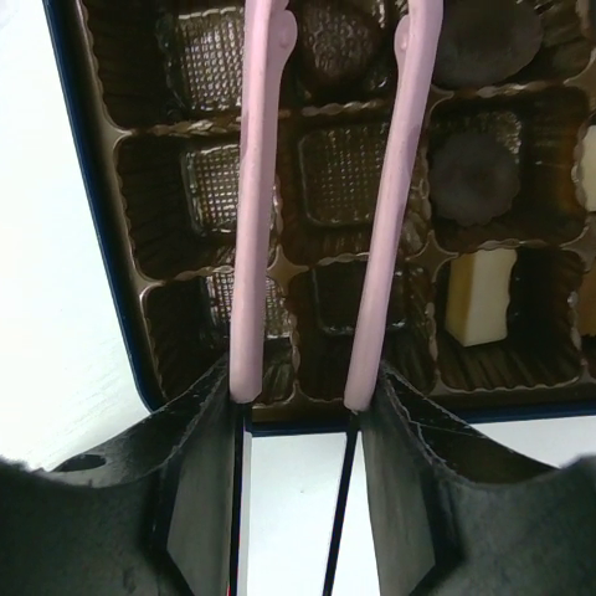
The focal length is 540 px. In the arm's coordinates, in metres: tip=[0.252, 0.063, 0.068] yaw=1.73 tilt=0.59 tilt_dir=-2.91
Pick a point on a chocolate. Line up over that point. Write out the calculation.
Chocolate: pixel (491, 36)
Going straight down, the gripper lands at: (306, 331)
Offset right in the image ≈ 0.054 m
Offset up in the image ≈ 0.088 m
Image right, in the arm's axes = (cos(yaw), sin(yaw)) = (cos(1.73), sin(1.73)) = (-0.159, 0.987)
Image up, in the arm's axes = (-sin(yaw), cos(yaw)) = (-0.987, -0.159)
Move = offset right * image right + offset up * image up = 0.054 * (-0.159, 0.987) + 0.088 * (-0.987, -0.159) = (-0.095, 0.039) m
Goal = tip + move = (0.252, 0.063) + (-0.095, 0.039) = (0.157, 0.102) m
Distance to move = sqrt((-0.095)^2 + 0.039^2) = 0.103 m
Already lined up (within 0.02 m)? 0.103 >= 0.02, so no
